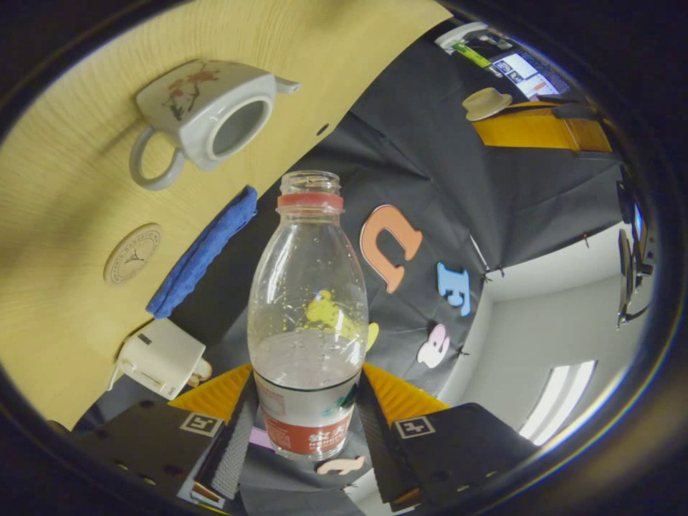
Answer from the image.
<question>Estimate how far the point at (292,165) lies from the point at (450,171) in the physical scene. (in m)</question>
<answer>approx. 0.666 metres</answer>
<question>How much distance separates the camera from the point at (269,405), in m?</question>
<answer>approx. 0.091 metres</answer>
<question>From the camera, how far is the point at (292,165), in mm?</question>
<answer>approx. 721 millimetres</answer>
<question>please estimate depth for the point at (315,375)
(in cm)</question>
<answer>approx. 8.7 centimetres</answer>
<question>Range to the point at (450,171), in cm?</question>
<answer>approx. 87.1 centimetres</answer>
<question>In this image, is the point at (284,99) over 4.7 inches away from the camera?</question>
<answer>yes</answer>
